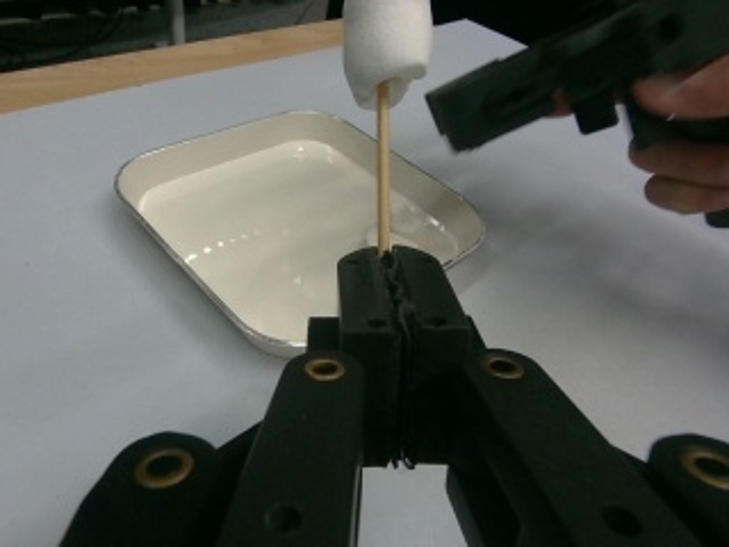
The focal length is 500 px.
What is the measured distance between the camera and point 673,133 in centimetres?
21.7

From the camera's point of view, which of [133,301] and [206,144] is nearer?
[133,301]

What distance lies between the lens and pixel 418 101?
399 mm

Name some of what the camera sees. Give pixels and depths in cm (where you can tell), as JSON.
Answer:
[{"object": "white marshmallow", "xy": [383, 46], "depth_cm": 14.0}, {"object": "thin wooden skewer", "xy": [383, 160]}, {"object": "white tray", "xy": [199, 167], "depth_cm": 28.0}]

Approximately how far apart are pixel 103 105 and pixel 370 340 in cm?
31.9

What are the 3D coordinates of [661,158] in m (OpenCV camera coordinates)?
(0.129, -0.050, 0.222)

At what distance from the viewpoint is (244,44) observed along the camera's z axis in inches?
18.40

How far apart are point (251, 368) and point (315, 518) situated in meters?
0.158

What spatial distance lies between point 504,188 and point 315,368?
0.935 ft

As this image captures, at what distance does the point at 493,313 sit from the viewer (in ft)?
0.810

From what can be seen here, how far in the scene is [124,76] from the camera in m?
0.387

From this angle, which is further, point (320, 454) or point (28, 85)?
point (28, 85)

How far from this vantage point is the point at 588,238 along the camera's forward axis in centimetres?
30.7

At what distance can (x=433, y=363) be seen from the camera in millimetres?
78

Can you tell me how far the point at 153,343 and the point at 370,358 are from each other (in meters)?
0.150

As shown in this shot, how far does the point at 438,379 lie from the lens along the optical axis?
7.8 centimetres

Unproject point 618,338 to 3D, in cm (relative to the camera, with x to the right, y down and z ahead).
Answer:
(12.5, 3.2, 25.1)
